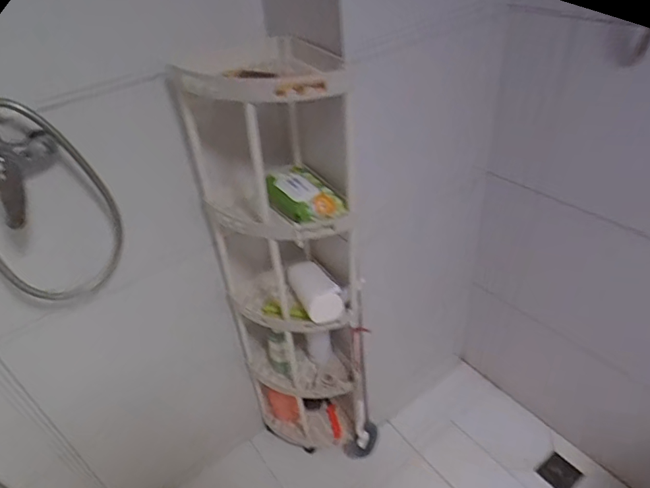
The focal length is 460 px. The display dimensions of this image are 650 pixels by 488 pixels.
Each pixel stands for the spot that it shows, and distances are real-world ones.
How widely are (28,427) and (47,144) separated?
0.687m

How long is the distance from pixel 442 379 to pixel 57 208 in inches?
52.97

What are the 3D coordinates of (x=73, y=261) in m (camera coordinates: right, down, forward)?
(-0.574, 0.040, 1.058)

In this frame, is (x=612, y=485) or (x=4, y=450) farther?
(x=612, y=485)

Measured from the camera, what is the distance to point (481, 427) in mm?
1545

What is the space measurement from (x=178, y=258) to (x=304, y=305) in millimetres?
408

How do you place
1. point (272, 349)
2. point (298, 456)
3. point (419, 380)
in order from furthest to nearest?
point (419, 380)
point (298, 456)
point (272, 349)

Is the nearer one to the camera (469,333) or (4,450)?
(4,450)

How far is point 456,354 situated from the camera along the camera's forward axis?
1715 millimetres

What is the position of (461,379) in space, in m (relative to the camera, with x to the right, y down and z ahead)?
(0.492, 0.488, 1.667)

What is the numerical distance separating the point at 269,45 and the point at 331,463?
1.221m

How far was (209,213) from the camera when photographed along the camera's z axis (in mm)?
1012

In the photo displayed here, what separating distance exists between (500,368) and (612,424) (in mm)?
351

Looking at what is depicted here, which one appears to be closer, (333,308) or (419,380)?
(333,308)

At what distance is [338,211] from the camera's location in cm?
93.7

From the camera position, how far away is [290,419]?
1.536m

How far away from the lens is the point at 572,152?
0.812 metres

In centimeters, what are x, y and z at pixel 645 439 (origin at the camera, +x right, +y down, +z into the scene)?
(96.9, 59.2, 140.2)

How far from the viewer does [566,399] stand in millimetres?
1459

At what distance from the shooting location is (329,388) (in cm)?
128.2

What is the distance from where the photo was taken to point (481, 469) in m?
1.421

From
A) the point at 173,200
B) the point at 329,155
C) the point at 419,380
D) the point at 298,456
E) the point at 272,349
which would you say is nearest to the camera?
the point at 329,155

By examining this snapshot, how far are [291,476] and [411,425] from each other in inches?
16.81
